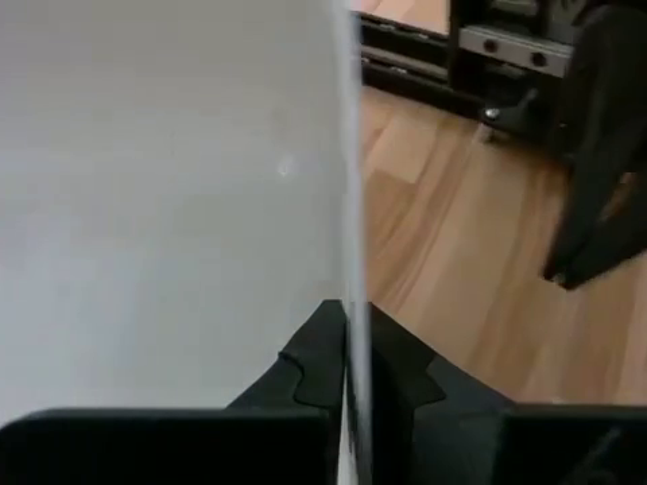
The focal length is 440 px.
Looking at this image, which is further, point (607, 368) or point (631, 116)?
point (607, 368)

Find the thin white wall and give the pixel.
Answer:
[105,202]

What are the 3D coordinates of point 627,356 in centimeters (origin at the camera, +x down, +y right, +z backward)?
(7.0, 18.7, -27.1)

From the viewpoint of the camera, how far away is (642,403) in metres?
0.256

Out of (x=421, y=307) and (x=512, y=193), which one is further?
(x=512, y=193)

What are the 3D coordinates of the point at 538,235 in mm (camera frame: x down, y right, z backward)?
(-5, 155, -319)

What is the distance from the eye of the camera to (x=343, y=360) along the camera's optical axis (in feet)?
0.240

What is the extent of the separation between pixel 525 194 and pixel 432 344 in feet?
0.479

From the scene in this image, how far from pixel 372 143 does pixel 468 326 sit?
0.172m

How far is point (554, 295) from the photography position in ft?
0.964

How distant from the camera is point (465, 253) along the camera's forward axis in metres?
0.313

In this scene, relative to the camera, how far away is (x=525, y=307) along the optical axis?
0.290 metres

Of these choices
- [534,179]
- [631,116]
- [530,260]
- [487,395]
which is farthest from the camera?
[534,179]

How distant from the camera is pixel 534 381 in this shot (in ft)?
0.867

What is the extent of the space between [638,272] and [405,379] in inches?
12.25

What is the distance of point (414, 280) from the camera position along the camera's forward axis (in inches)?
11.90

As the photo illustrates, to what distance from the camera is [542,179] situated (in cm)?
34.6

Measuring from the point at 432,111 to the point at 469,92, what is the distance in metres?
0.034
